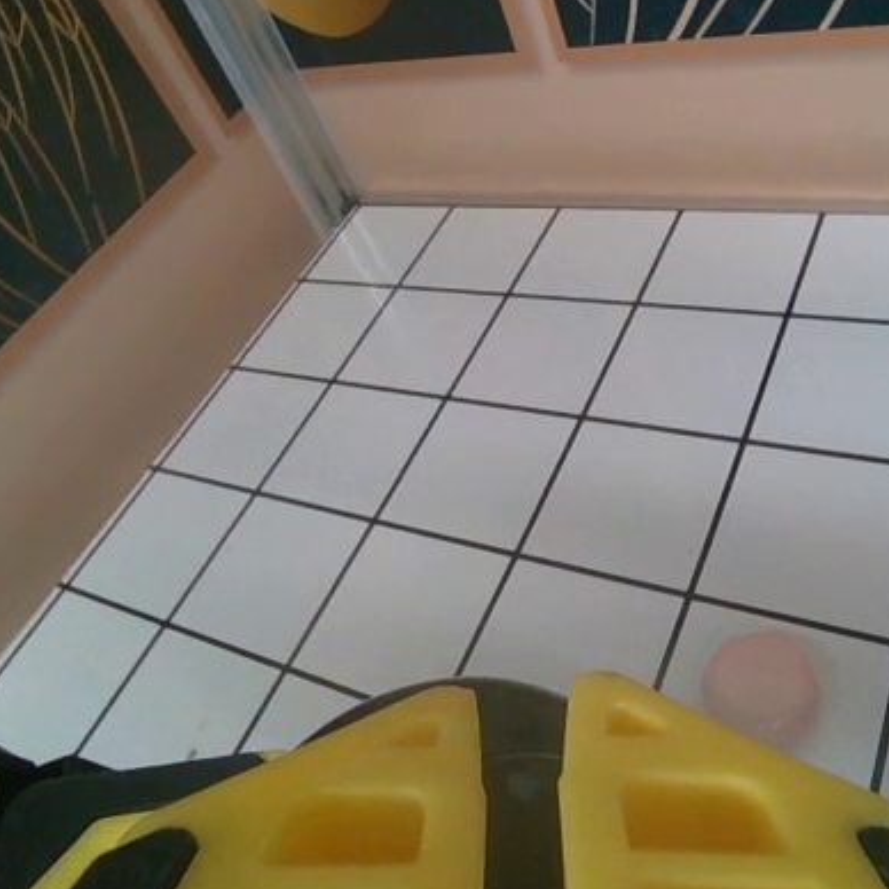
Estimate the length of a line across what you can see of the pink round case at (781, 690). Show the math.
True size ~ 4.9 cm
Edge pixels: (713, 656), (819, 709)
Size in the image = sqrt((819 - 713)**2 + (709 - 656)**2) = 119 px
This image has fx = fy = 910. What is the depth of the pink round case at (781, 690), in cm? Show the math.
Depth = focal length * true size / size in the image = 910 * 4.9 / 119 = 37.5 cm
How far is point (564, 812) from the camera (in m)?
0.066
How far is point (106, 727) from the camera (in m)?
0.509
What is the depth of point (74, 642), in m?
0.562
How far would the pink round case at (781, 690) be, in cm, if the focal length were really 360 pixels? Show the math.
Depth = focal length * true size / size in the image = 360 * 4.9 / 119 = 14.8 cm
